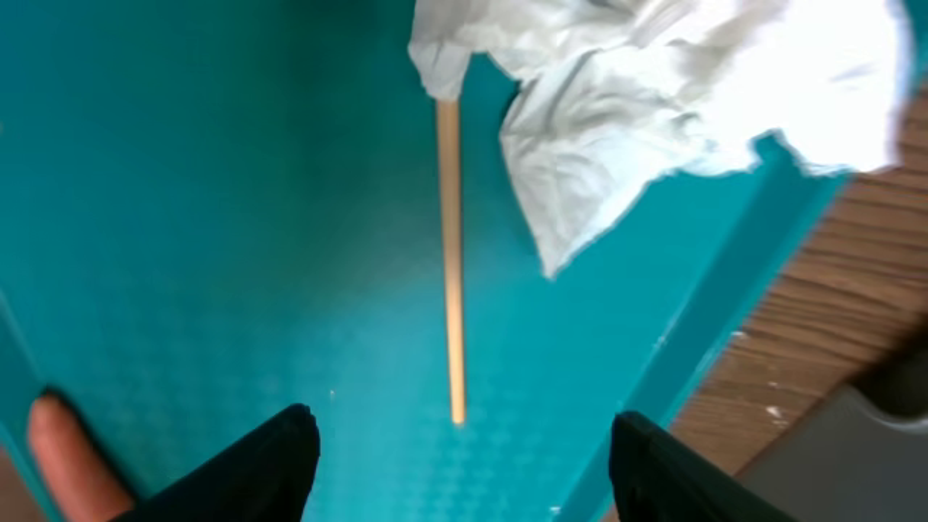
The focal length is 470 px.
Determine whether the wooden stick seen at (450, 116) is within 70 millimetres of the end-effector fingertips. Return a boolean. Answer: false
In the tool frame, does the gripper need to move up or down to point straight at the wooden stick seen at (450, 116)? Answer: up
